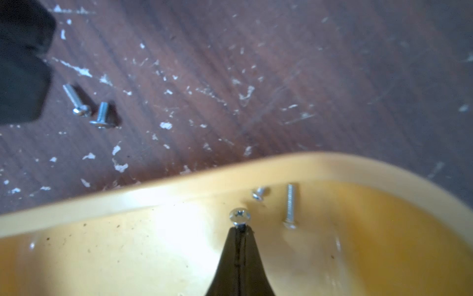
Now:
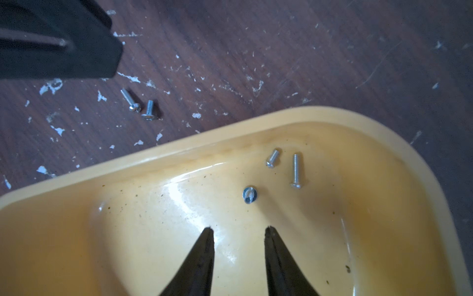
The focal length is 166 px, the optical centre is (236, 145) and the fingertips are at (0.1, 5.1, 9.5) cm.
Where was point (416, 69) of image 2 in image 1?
[442, 85]
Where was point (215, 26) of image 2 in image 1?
[194, 9]
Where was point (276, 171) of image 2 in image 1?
[265, 202]
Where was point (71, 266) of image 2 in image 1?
out of view
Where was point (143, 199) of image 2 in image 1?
[93, 229]
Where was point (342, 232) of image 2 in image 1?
[339, 277]
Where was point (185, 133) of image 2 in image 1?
[150, 147]
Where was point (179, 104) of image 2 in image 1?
[144, 109]
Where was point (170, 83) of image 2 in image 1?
[132, 81]
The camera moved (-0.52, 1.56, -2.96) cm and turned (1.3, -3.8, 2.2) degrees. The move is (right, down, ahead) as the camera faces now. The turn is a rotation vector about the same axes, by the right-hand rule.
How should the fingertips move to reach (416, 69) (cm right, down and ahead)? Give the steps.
Match in image 1: (442, 85)
Lens distortion: small
Without the rotation = (442, 85) rotated by (-1.3, 3.8, -2.2) degrees = (468, 75)
Shift in x = 468 - 416 = 52 px
Pixels from centre = 468 - 236 = 232 px
Depth = (focal length * move right - pixels from centre * move ahead) / shift = (166 * (-0.52) - 232 * (-2.96)) / 52 = (-86.32 - (-686.72)) / 52 = 600.4 / 52 = 11.5 cm
Right of the camera ≈ 12.5 cm
Down from the camera ≈ -5.0 cm
From the fingertips = (right, down, depth) - fingertips = (12.5, -5.0, 11.5) - (0.1, 5.1, 9.5) = (12.4, -10.1, 2.0) cm
Would the fingertips close on that exact spot? no
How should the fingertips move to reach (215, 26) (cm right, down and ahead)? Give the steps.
Match in image 1: (194, 9)
Lens distortion: small
Without the rotation = (194, 9) rotated by (-1.3, 3.8, -2.2) degrees = (201, 19)
Shift in x = 201 - 215 = -14 px
Pixels from centre = 201 - 236 = -35 px
Depth = (focal length * move right - pixels from centre * move ahead) / shift = (166 * (-0.52) - (-35) * (-2.96)) / (-14) = (-86.32 - 103.6) / (-14) = -189.92 / (-14) = 13.6 cm
Right of the camera ≈ -1.7 cm
Down from the camera ≈ -9.1 cm
From the fingertips = (right, down, depth) - fingertips = (-1.7, -9.1, 13.6) - (0.1, 5.1, 9.5) = (-1.8, -14.2, 4.1) cm
Would the fingertips close on that exact spot? no
